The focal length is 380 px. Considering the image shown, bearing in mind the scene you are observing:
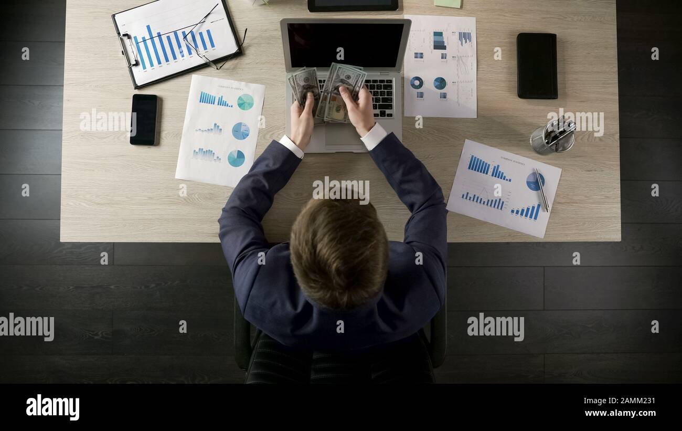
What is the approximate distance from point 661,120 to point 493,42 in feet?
3.97

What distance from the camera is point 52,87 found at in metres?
1.76

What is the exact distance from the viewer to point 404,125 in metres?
1.18

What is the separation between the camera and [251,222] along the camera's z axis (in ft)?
3.55

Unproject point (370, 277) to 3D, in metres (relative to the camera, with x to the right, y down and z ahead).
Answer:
(0.06, 0.13, 0.80)

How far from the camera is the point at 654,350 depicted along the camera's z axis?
70.6 inches

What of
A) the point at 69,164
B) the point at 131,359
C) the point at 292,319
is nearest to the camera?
the point at 292,319

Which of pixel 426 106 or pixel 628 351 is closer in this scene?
pixel 426 106

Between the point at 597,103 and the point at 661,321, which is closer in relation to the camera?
the point at 597,103

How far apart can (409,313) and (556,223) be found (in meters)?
0.58

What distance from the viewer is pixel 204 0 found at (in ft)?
3.91

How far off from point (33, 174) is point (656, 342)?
2985mm

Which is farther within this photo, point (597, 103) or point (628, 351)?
point (628, 351)

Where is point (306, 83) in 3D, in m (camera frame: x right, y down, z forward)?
(-0.10, -0.38, 1.11)

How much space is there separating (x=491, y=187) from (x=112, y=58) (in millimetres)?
1229

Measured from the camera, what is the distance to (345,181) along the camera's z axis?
1164 mm

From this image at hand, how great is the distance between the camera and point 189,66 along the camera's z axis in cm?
118

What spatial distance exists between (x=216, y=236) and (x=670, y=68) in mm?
2217

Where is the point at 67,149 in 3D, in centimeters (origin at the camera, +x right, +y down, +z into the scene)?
(-83, -20, 116)

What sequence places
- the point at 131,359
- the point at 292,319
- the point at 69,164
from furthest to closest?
the point at 131,359
the point at 69,164
the point at 292,319

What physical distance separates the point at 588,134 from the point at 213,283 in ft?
5.05

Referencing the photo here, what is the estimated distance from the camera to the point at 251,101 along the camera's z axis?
117cm

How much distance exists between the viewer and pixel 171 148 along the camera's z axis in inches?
46.1
